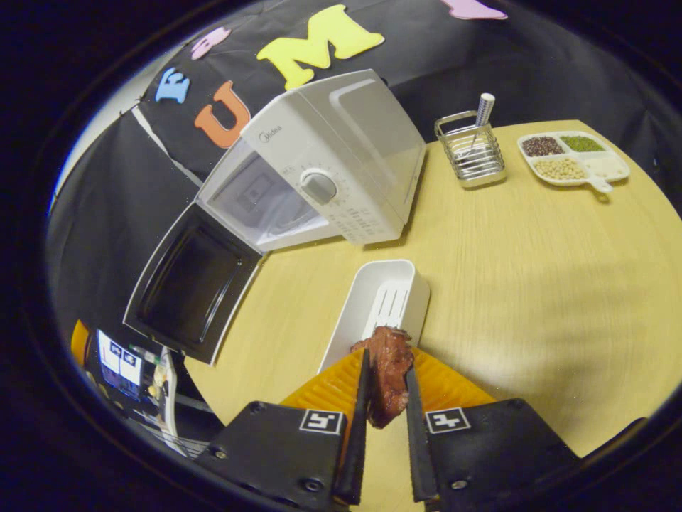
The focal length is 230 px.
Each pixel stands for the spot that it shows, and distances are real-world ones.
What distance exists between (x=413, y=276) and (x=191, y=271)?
0.463 metres

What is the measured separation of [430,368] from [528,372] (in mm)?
92

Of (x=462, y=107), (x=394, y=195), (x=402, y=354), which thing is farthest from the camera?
(x=462, y=107)

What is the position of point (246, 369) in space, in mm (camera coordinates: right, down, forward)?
(-173, 217, 326)

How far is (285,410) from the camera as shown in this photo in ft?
0.219

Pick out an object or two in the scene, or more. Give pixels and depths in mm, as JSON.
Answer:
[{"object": "microwave", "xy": [325, 164], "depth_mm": 206}, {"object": "soft-looking reddish-brown meat slab", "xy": [386, 369], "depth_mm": 108}]

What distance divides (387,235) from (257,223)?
1.232 feet

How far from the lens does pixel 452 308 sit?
0.186m

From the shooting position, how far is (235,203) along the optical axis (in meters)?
0.486

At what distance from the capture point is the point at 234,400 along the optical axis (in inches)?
11.56

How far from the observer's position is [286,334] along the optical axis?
12.53 inches

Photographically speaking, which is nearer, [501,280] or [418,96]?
[501,280]

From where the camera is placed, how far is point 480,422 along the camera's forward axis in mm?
47

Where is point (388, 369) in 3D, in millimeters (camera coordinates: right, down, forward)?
(24, 70, 107)

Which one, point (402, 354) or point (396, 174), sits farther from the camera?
point (396, 174)

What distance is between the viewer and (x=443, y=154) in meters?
0.370

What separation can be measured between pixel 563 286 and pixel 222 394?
22.02 inches

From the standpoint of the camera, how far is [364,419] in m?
0.069
